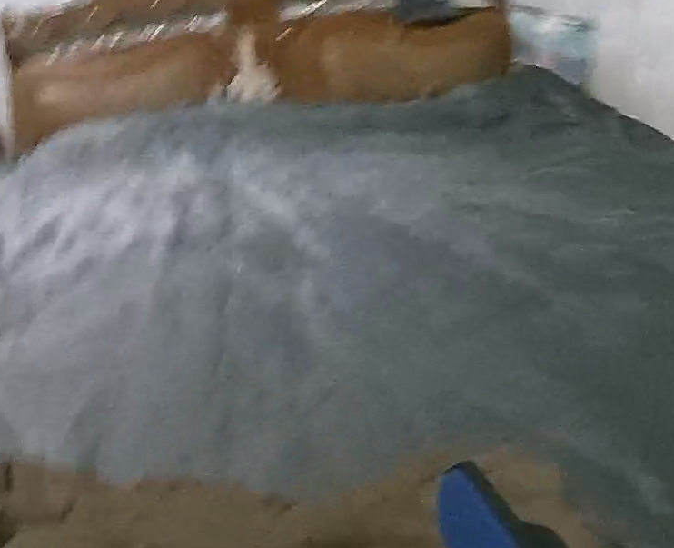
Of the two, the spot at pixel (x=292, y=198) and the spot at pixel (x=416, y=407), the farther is the spot at pixel (x=292, y=198).
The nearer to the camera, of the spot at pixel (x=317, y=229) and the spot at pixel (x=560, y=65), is the spot at pixel (x=317, y=229).
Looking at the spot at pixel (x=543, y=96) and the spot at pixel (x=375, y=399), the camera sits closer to the spot at pixel (x=375, y=399).
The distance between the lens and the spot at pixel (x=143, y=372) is 486 millimetres.
